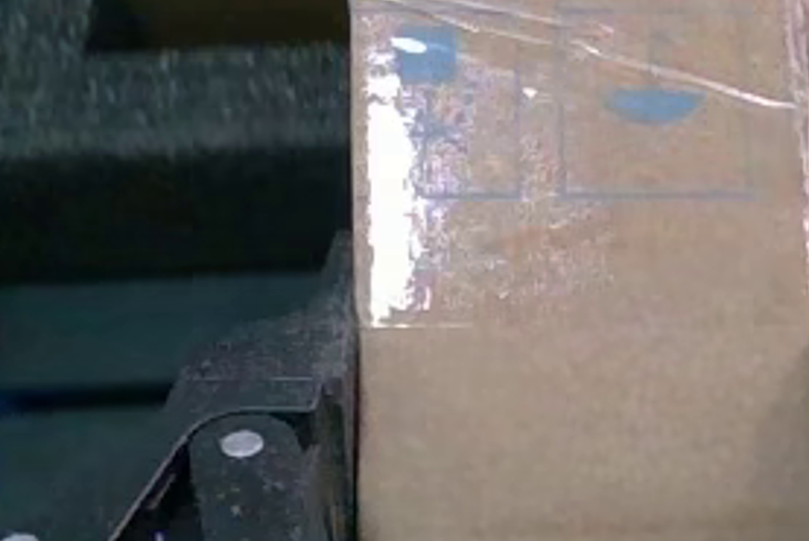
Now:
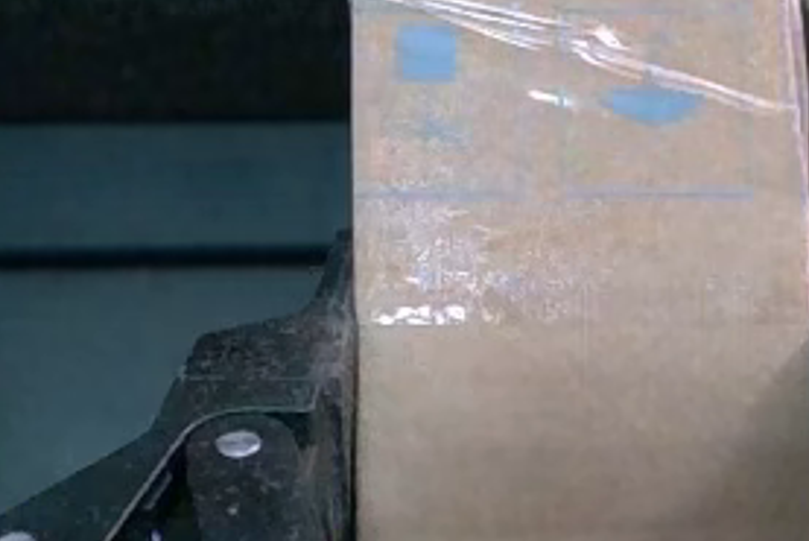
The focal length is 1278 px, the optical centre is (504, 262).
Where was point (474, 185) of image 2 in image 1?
moved
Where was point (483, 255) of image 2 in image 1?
moved
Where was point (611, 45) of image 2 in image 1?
moved
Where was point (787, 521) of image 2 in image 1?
moved
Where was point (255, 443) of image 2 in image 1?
on the gripper
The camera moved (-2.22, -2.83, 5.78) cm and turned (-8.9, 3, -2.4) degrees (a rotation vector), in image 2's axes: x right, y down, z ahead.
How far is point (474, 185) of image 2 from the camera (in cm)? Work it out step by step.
In image 1: it moved, so can't triangulate
Estimated depth: about 14.6 cm
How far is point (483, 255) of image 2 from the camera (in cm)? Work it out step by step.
In image 1: it moved, so can't triangulate
Estimated depth: about 14.4 cm
